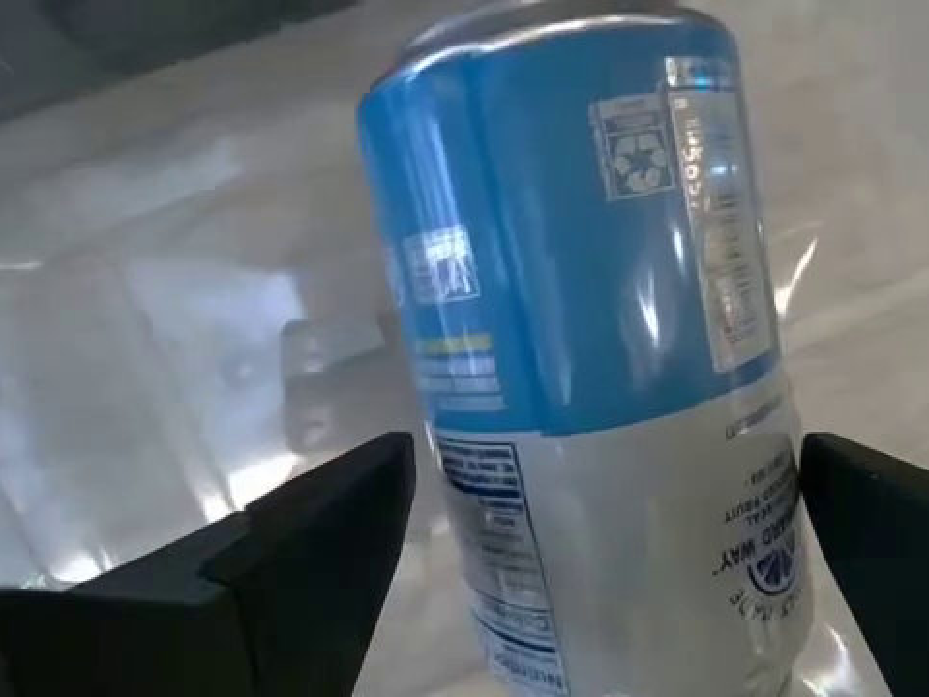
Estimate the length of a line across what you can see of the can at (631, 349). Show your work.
True span ~ 5.5 cm
Opposite edges: (418, 384), (775, 326)
Span in the image = sqrt((775 - 418)**2 + (384 - 326)**2) = 362 px
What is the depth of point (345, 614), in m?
0.082
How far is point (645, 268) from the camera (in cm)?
8.2
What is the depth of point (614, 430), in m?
0.084
